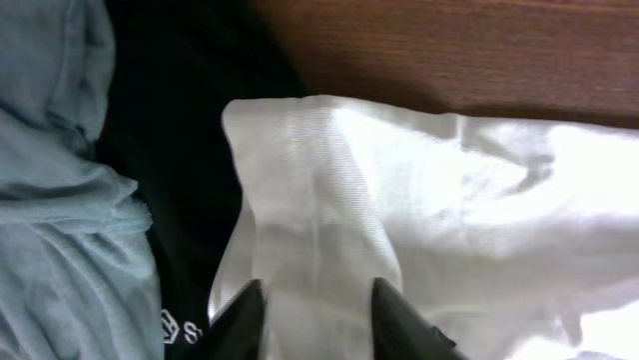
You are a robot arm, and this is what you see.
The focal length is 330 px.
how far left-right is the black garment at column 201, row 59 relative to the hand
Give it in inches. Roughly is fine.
Should be 2 in to the left.
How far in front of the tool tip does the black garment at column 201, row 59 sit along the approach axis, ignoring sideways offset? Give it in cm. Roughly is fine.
7 cm in the pointing direction.
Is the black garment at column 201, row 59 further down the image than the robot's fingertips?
No.
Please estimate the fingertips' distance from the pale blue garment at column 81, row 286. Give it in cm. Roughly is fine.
It measures 12 cm.
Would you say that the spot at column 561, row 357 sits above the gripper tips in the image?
No.
